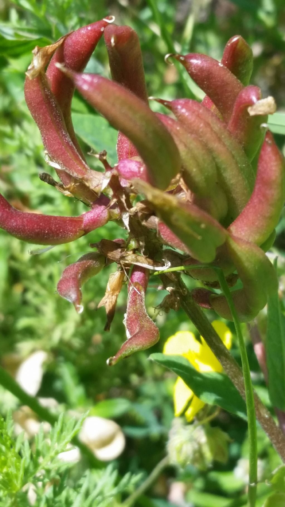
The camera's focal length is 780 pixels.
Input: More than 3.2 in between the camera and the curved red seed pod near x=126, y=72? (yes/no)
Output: yes
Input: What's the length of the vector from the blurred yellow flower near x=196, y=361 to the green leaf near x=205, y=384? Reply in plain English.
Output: About 0.8 in, straight-line.
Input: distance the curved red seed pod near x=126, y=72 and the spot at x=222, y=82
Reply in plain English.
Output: I get 0.7 in.
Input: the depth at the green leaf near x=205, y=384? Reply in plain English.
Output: Depth: 7.2 in.
